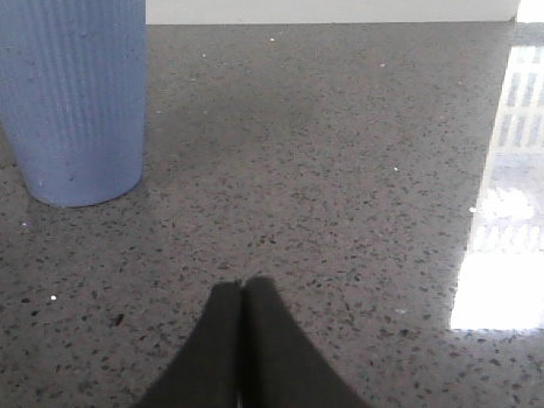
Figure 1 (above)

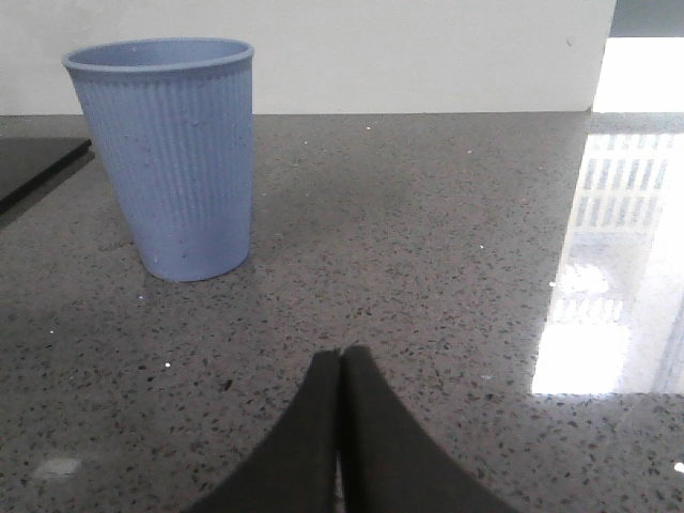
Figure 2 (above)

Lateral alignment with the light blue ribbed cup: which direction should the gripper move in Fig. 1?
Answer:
left
